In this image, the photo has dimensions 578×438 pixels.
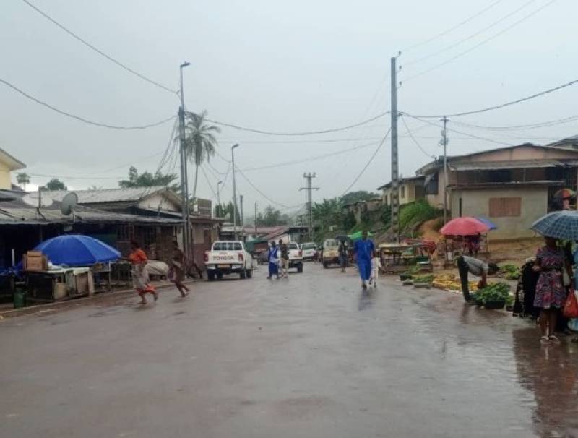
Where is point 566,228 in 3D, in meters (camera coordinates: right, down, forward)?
(4.09, 0.13, 8.49)

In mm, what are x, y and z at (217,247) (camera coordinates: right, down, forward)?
(-3747, 1488, 30047)

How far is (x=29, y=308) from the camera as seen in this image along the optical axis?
52.4ft

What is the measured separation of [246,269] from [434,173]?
17592 mm

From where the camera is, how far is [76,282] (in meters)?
18.7

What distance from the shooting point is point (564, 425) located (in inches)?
200

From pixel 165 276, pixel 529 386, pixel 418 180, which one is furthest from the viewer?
pixel 418 180

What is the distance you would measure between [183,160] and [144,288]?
14.6 metres

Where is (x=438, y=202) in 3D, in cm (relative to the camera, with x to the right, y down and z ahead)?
(1051, -120, 4059)

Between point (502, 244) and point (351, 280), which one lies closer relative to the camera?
point (351, 280)

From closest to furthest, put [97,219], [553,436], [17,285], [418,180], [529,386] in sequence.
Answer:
[553,436] → [529,386] → [17,285] → [97,219] → [418,180]

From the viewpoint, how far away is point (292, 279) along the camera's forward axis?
87.3 feet

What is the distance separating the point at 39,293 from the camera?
1767cm

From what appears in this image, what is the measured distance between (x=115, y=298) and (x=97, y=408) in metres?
13.8

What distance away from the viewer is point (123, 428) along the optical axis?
5.16 metres

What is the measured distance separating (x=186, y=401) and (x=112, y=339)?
15.3 ft

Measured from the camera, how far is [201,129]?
44.1m

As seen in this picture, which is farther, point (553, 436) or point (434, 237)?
point (434, 237)

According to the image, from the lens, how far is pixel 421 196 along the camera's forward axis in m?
47.4

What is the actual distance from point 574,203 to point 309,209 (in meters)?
48.1

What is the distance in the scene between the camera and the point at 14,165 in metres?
32.3

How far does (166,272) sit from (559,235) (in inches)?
853

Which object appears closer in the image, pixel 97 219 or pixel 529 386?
pixel 529 386
